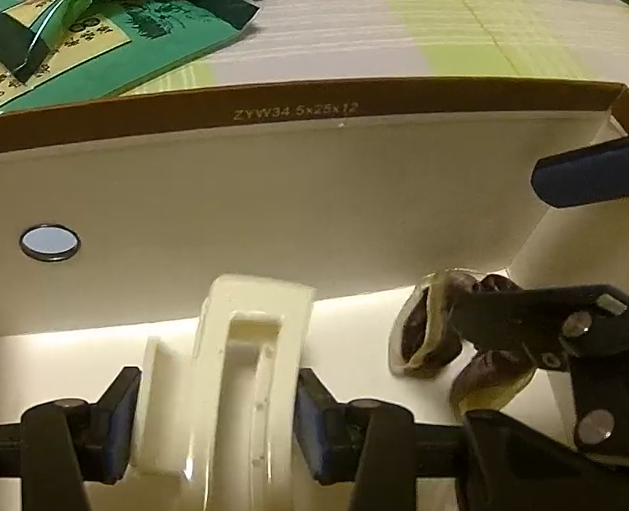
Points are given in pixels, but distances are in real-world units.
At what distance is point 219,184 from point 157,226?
1.01 inches

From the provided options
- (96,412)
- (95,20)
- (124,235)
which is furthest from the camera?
(95,20)

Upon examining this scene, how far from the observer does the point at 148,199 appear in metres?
0.15

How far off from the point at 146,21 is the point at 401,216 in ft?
0.69

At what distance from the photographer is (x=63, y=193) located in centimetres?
14.1

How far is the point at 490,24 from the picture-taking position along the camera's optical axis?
0.39 m

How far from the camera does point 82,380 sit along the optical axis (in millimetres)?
195

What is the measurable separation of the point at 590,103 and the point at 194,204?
5.41 inches

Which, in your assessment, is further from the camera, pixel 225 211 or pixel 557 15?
pixel 557 15

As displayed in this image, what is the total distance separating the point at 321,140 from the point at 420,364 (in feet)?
0.34

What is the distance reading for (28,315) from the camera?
7.41 inches

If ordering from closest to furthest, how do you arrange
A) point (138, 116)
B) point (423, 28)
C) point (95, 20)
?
point (138, 116), point (95, 20), point (423, 28)

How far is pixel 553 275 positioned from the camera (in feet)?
0.72

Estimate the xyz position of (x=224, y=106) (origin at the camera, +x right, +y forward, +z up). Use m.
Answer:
(-0.022, 0.133, 0.038)

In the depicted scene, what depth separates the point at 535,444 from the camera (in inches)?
3.35

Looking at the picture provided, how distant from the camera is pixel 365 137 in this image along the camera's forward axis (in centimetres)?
15.3

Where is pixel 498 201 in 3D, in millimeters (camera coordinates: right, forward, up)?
(70, 198, 20)

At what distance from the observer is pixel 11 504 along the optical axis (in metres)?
0.16

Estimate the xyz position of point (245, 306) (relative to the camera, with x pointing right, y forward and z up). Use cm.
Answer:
(-1.8, 14.3, -1.4)

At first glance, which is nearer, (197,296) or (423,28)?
(197,296)

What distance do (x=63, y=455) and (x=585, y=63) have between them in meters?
0.45

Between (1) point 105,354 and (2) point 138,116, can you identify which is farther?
(1) point 105,354

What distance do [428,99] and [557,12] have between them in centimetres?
38.0
